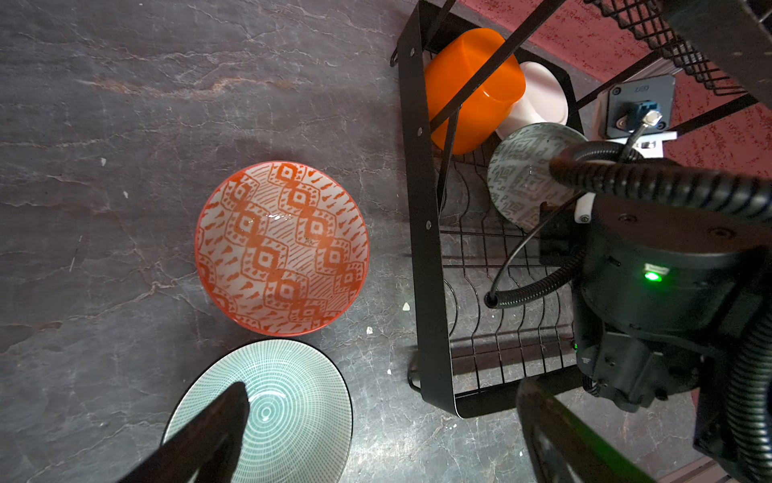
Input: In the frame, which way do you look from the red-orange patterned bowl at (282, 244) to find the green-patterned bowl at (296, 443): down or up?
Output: down
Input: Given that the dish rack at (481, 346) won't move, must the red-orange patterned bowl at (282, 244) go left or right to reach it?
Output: right
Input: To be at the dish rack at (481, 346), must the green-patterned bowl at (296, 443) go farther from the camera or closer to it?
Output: farther
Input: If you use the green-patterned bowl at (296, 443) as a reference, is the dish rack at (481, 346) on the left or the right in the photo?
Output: right
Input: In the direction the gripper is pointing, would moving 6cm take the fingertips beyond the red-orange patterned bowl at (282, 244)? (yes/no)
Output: no
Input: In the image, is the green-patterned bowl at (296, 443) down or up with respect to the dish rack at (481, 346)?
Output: down
